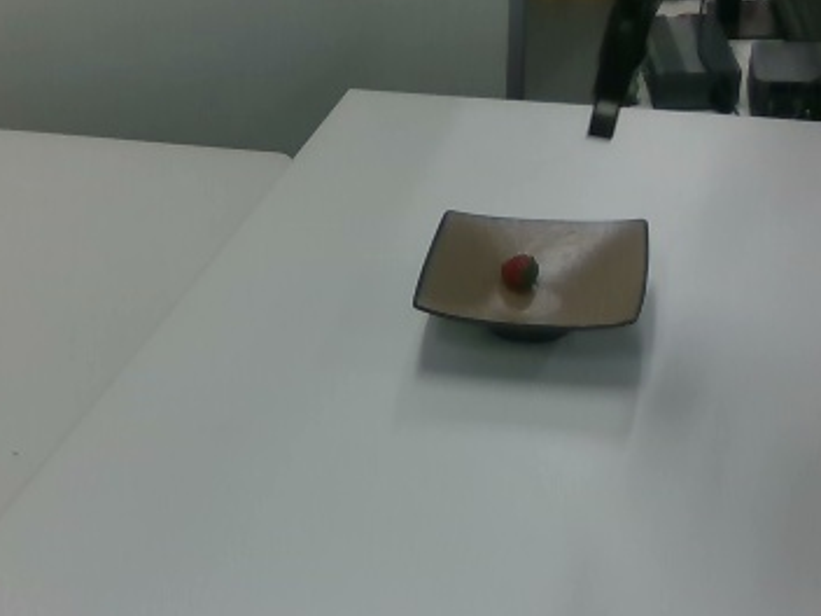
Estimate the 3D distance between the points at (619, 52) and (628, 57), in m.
0.008
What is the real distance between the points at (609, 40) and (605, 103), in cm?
5.9
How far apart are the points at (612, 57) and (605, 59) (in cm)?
0.6
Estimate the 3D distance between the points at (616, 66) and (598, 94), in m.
0.026
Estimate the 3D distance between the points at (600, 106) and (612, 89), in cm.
2.7
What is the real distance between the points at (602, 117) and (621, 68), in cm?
5.3
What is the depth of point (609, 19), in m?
1.167
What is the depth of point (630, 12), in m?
1.140
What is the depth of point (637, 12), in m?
1.138
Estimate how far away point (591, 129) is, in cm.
119.6
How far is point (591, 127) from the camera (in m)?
1.194
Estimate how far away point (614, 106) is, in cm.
117.0
